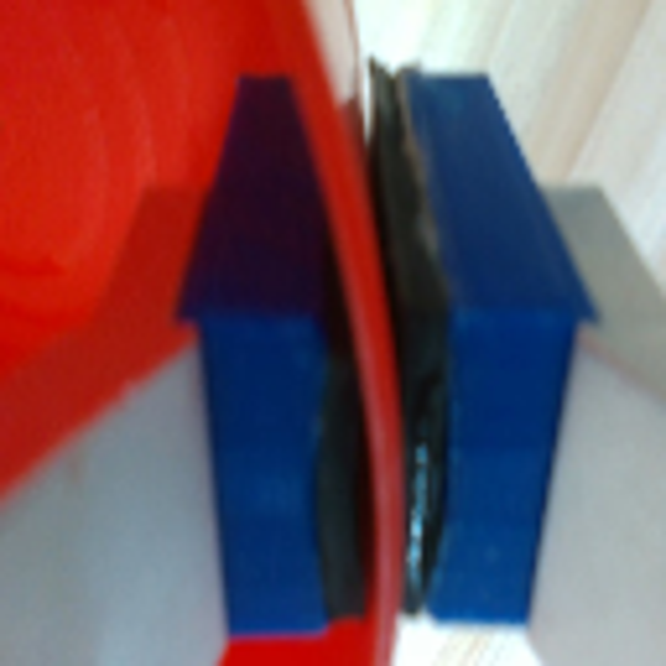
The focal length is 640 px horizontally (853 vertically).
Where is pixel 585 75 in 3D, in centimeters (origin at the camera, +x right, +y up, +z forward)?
(11.9, 9.1, 30.8)

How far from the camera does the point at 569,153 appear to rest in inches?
12.69

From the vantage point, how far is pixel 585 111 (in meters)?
0.315

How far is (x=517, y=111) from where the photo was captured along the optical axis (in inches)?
12.16

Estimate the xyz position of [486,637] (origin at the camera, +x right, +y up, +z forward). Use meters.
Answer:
(0.104, -0.156, 0.440)

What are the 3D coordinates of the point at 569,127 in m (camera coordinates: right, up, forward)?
(0.115, 0.075, 0.317)

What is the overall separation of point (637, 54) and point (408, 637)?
301 mm

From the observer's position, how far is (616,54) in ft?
1.005

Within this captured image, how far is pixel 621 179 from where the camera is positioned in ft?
1.094

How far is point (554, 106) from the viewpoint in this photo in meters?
0.311

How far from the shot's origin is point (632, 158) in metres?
0.330

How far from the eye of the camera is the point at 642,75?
313 mm

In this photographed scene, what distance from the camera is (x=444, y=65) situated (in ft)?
0.964

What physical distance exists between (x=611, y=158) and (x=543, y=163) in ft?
0.119
